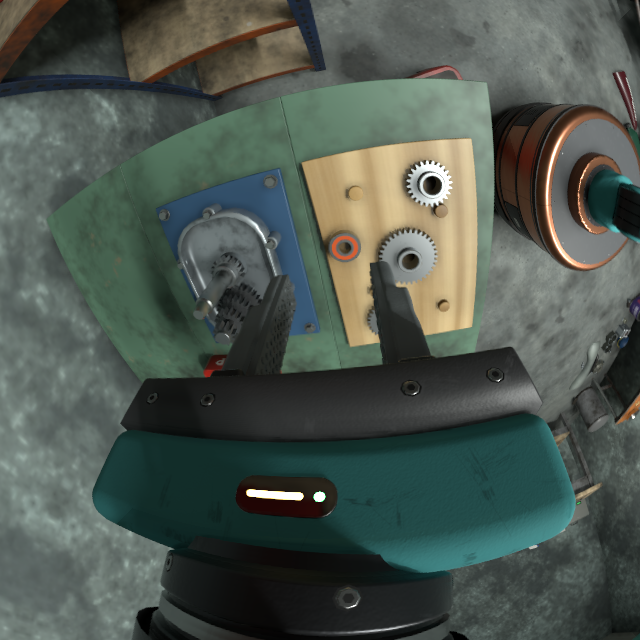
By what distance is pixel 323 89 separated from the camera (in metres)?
0.19

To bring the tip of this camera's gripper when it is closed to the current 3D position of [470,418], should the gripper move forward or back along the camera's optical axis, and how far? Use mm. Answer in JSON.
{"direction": "back", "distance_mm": 103}

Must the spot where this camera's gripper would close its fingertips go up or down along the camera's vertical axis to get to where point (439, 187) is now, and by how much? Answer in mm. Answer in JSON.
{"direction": "up", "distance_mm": 101}

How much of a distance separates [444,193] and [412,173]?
3.6 cm

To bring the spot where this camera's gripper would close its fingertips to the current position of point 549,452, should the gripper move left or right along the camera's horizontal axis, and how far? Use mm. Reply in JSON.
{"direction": "right", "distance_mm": 37}

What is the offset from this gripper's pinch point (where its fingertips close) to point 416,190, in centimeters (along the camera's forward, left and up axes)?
(7.5, -8.2, 9.9)

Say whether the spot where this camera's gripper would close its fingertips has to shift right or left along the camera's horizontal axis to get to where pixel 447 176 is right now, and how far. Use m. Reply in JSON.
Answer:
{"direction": "right", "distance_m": 0.111}

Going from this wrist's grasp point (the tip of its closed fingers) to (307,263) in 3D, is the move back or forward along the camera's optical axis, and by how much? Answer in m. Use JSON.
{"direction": "forward", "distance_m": 0.148}

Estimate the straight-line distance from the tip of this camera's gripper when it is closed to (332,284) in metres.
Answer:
0.16

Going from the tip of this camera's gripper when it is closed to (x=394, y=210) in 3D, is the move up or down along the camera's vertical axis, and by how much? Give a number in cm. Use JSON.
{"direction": "up", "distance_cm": 8.6}

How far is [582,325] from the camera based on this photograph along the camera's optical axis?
130.3 centimetres

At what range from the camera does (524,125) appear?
570 millimetres

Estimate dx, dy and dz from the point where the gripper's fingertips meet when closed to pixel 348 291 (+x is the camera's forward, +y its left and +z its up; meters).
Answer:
(0.157, -0.026, 0.012)

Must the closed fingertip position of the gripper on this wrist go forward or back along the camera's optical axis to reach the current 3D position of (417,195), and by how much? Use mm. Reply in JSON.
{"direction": "forward", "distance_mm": 78}

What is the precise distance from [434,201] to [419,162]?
4.0 centimetres

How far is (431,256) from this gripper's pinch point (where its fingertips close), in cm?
16.3

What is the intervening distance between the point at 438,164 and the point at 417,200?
4.1 cm

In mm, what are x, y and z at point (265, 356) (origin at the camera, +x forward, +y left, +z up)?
(103, 21, -14)

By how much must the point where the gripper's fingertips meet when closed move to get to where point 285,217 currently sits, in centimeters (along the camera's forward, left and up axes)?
(11.0, 4.0, 8.2)

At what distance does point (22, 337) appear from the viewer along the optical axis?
0.23 meters
